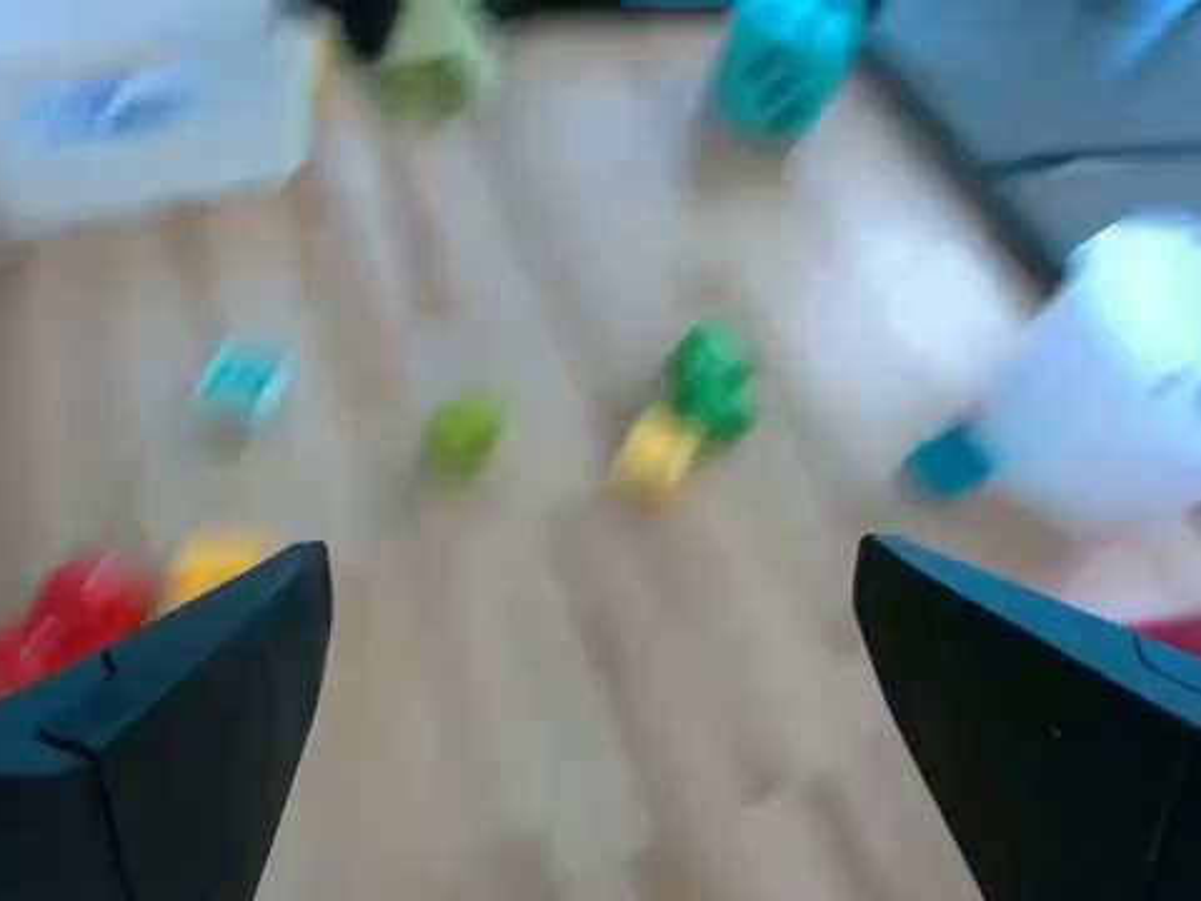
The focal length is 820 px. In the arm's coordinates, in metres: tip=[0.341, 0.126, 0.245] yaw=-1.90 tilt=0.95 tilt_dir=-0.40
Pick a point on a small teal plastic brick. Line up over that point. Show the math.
Small teal plastic brick: at (243, 386)
Spot straight below the gripper: (500, 848)
Gap right in the image ≈ -0.130 m
Gap up in the image ≈ 0.196 m
Image right, in the arm's axes = (cos(yaw), sin(yaw)) = (cos(-1.90), sin(-1.90)) = (-0.323, -0.946)
Image up, in the arm's axes = (-sin(yaw), cos(yaw)) = (0.946, -0.323)
Move = gap right × image right + gap up × image up = -0.130 × (-0.323, -0.946) + 0.196 × (0.946, -0.323) = (0.227, 0.060) m
New position = tip + move = (0.341, 0.126) + (0.227, 0.060) = (0.568, 0.186) m
Distance to move = √(0.227² + 0.060²) = 0.235 m
Lined up to begin with (within 0.02 m)? 0.235 ≥ 0.02, so no
